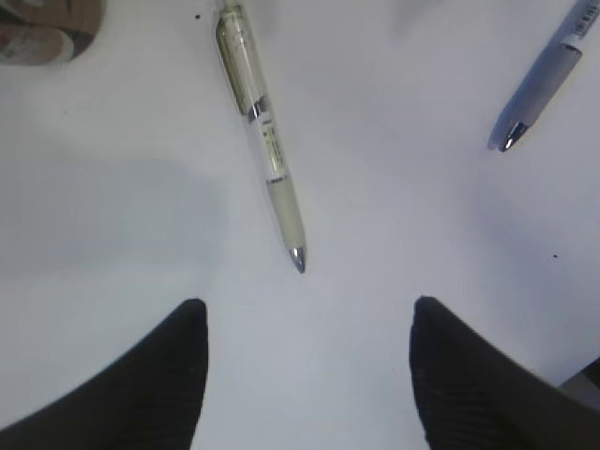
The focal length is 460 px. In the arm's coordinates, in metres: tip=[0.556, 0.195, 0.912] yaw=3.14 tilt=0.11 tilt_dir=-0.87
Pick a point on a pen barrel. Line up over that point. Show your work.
Pen barrel: at (557, 66)
Going straight down, the gripper lands at: (324, 200)
Error right in the picture ≈ 0.108 m
Error up in the picture ≈ 0.069 m
Picture right, in the arm's axes = (cos(yaw), sin(yaw)) = (cos(3.14), sin(3.14)) = (-1.000, 0.002)
Picture up, in the arm's axes = (-sin(yaw), cos(yaw)) = (-0.002, -1.000)
Move = error right × picture right + error up × picture up = 0.108 × (-1.000, 0.002) + 0.069 × (-0.002, -1.000) = (-0.108, -0.069) m
New position = tip + move = (0.556, 0.195) + (-0.108, -0.069) = (0.448, 0.126) m
Length of the move = √((-0.108)² + (-0.069)²) = 0.128 m
Lined up before moving (within 0.02 m)? 0.128 ≥ 0.02, so no
